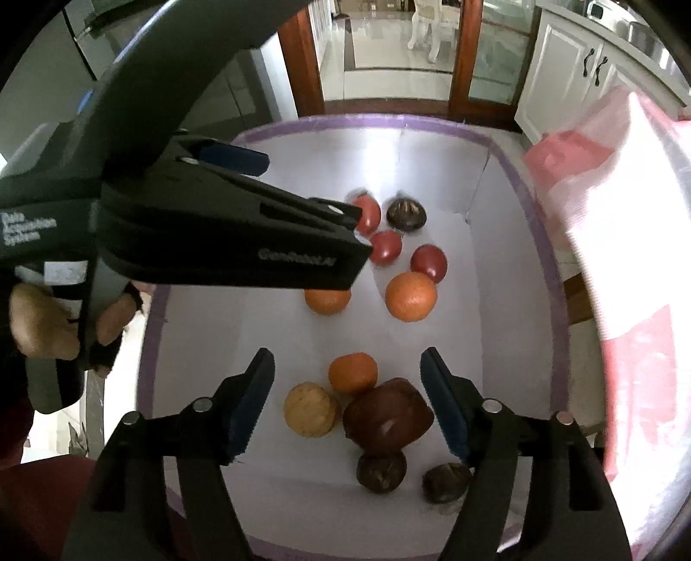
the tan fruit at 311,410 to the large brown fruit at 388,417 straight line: 5.6 centimeters
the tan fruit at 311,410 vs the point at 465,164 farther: the point at 465,164
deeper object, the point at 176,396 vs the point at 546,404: the point at 176,396
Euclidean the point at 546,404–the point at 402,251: 19.6 centimeters
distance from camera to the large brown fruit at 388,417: 15.9 centimeters
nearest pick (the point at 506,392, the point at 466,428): the point at 466,428
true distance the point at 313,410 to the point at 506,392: 14.4 centimeters
